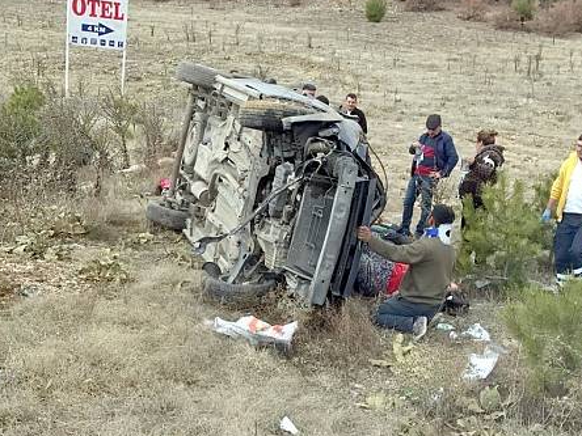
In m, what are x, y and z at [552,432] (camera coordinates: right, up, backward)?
(1.48, -1.21, -4.36)

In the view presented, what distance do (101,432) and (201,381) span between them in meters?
0.86

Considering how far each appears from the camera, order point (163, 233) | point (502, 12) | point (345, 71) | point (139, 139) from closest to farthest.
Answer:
point (163, 233) → point (139, 139) → point (345, 71) → point (502, 12)

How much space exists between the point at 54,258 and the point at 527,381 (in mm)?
4345

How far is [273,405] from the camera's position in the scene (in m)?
4.68

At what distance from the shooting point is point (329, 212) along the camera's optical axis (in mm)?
5855

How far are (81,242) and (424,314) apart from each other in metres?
3.62

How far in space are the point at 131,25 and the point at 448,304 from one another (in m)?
20.4

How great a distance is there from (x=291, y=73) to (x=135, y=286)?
13.2 metres

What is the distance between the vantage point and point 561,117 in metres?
16.1

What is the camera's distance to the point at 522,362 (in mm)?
5002

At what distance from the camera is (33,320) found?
18.2ft

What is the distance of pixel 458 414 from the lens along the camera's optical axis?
15.2ft

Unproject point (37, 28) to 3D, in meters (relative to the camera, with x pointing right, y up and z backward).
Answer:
(-7.55, 5.66, -23.16)

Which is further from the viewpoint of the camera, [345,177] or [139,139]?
[139,139]

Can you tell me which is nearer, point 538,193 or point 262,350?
point 262,350

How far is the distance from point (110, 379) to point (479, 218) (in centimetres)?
360

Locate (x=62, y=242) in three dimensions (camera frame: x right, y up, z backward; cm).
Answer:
(-224, -24, -760)

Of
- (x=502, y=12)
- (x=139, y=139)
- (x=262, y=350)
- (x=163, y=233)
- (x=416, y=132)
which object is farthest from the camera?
(x=502, y=12)

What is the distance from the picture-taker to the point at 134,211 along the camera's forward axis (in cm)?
867

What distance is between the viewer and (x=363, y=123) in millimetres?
9352

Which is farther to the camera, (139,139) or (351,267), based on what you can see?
(139,139)

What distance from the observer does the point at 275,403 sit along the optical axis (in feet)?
15.4
